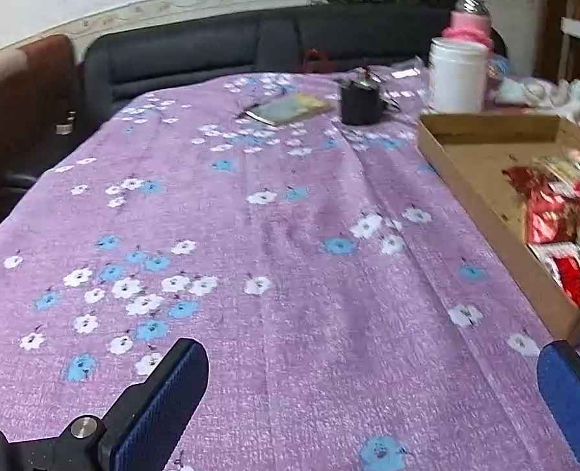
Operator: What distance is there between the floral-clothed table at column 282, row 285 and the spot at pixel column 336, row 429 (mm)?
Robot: 117 mm
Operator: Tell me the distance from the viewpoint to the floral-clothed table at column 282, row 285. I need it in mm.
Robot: 279 mm
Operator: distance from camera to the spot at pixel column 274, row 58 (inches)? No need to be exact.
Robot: 57 in
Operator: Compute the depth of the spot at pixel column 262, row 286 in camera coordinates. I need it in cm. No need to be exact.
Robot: 28 cm
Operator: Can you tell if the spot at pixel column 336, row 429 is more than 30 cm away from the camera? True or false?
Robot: false
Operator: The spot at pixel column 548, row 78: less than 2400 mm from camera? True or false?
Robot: true
